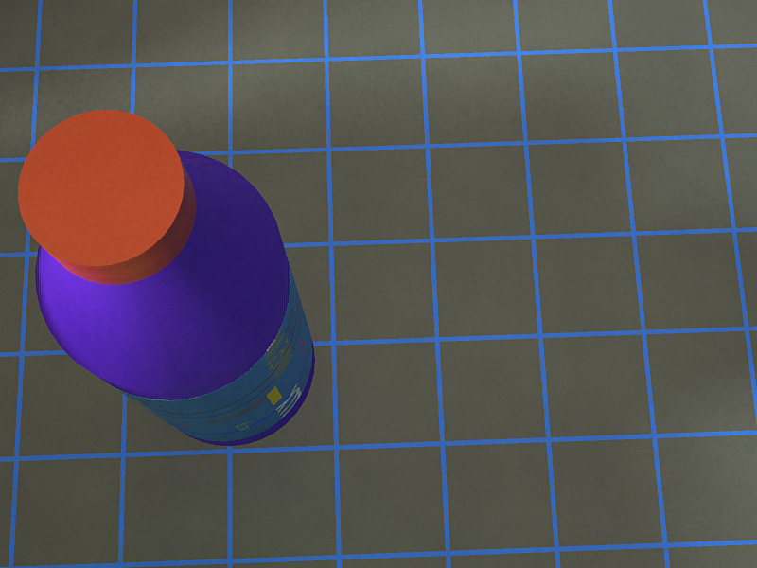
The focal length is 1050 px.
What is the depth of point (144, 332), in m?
0.217
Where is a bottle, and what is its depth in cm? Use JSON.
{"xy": [166, 277], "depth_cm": 20.7}
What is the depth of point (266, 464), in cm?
34.8
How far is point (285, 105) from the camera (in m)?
0.381
